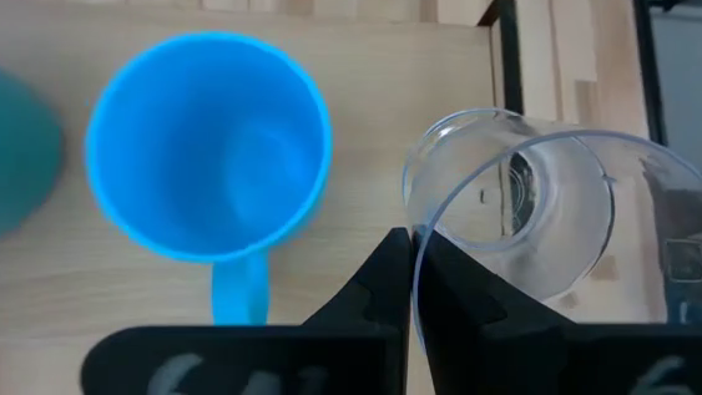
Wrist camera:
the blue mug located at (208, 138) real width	8.6 cm
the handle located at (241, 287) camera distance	15.6 cm
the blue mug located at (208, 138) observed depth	22.3 cm
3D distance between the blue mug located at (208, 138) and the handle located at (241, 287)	10.0 cm
